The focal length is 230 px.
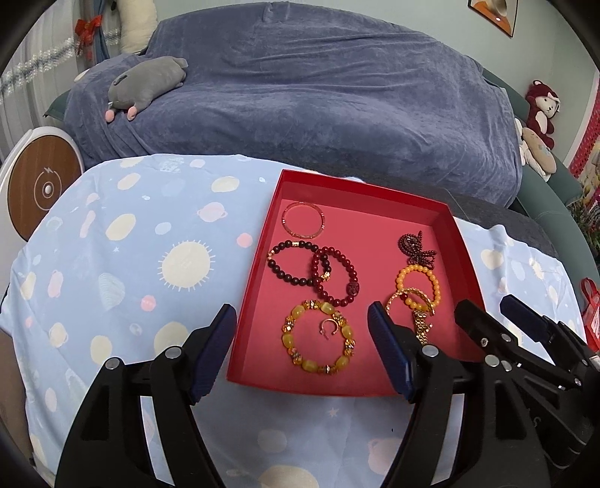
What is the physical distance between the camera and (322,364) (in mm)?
185

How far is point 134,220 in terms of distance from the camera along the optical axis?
264 mm

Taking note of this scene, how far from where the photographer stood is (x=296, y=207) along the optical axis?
30.4cm

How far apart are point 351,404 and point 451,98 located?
1.355m

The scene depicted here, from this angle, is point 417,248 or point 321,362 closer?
point 321,362

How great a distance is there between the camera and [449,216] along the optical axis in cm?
27.2

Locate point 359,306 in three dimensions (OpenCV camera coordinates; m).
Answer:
(0.061, 0.064, 0.226)

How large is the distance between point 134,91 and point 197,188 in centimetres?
79.2

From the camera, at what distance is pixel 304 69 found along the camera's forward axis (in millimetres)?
841

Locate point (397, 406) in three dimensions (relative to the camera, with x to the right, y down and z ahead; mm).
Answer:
(90, 150, 161)

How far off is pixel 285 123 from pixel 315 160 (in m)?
0.166

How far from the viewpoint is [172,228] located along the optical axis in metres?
0.263

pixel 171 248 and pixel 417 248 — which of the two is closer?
pixel 171 248

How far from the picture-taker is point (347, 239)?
0.918 ft

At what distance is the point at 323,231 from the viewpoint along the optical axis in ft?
0.932

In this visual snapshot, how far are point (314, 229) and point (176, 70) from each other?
1109 mm

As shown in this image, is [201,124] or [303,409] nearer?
[303,409]
